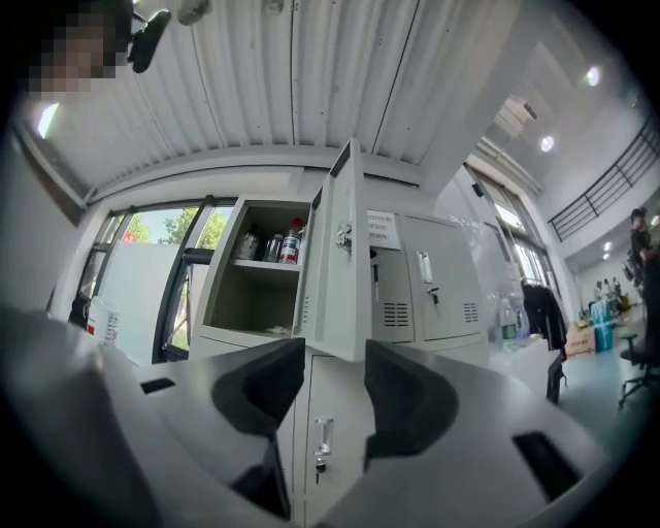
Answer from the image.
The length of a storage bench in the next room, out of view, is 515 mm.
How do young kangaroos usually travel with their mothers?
Young kangaroos usually ride in their mother's pouch.
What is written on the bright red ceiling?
The ceiling is white, not red
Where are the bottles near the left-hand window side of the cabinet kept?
On the upper shelf inside the cabinet
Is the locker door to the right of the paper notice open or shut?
Shut
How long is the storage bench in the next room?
515 mm
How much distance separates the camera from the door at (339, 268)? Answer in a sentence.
The camera is 23.8 cm from the door at (339, 268).
